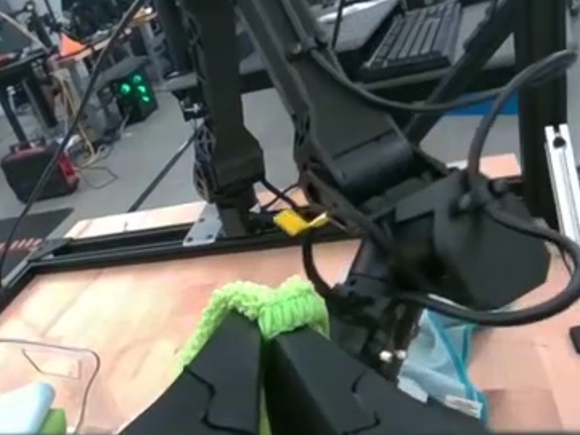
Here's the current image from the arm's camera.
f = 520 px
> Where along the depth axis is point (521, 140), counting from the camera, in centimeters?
Approx. 59.6 cm.
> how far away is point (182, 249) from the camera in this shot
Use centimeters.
Approx. 73.0 cm.
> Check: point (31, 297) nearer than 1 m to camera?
Yes.
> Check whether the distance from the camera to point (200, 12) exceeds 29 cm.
Yes.
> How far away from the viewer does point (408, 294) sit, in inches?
Approx. 13.2 in.
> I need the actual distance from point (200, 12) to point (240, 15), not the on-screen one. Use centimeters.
Approx. 9.5 cm.
